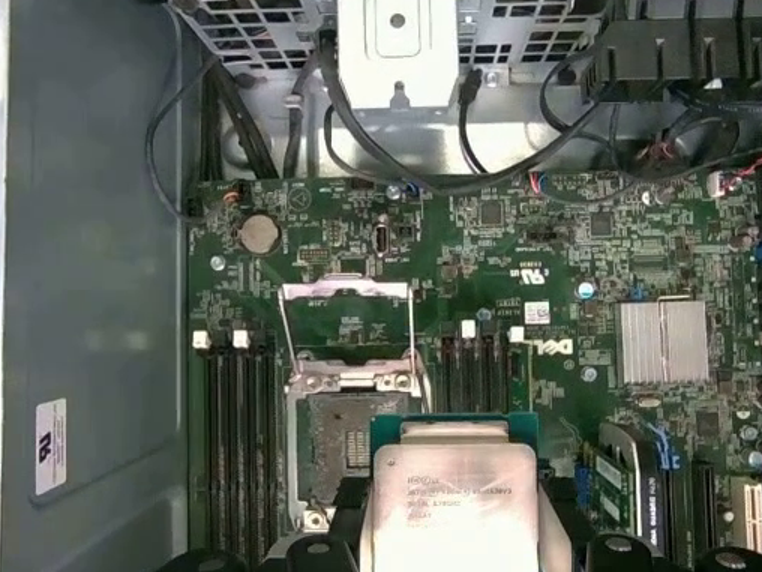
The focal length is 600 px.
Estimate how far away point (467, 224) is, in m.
0.317
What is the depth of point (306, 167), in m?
0.335
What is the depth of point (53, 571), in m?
0.204
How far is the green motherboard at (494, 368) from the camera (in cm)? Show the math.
Physical span ≈ 30.0 cm
Edge pixels: (189, 368), (761, 368)
Span in pixels = 761 - 189 = 572 px
Distance = focal length × physical span / span in pixels = 600 × 30.0 / 572 = 31.5 cm
